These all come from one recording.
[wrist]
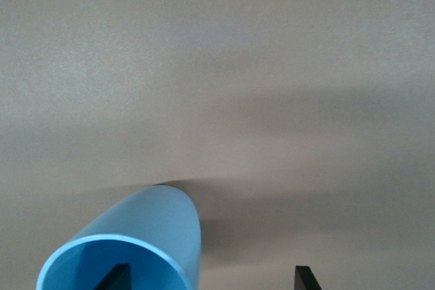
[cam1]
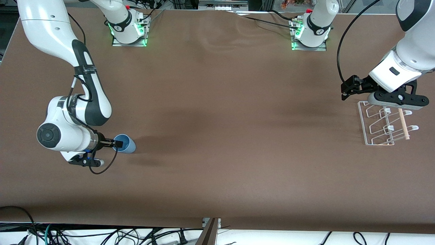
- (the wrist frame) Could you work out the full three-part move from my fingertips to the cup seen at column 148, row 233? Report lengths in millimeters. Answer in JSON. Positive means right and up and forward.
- {"right_mm": -31, "up_mm": 31, "forward_mm": -23}
